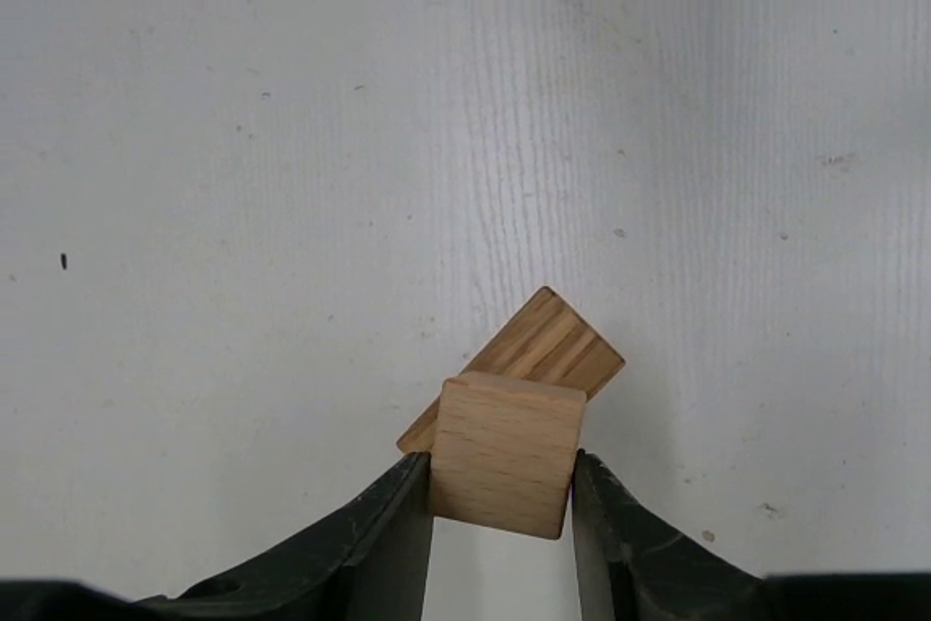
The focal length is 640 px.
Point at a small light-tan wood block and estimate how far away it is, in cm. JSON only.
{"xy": [507, 431], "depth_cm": 13.2}
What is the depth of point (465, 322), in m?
0.27
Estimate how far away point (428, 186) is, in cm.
27.2
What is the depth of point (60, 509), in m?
0.31
